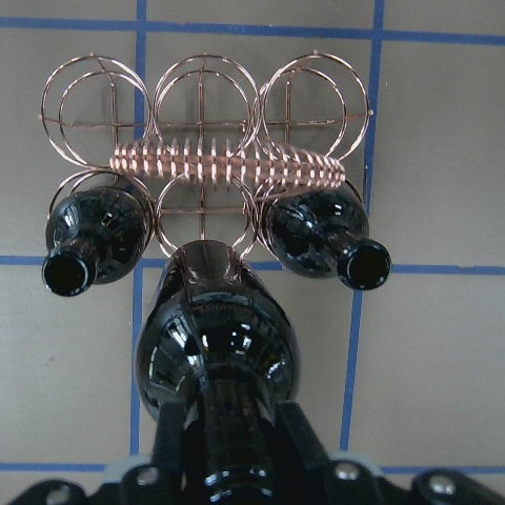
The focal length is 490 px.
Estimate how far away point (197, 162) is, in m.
0.18
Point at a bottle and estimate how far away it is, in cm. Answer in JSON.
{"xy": [99, 228], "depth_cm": 31.1}
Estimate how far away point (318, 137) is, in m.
0.50
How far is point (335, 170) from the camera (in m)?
0.19
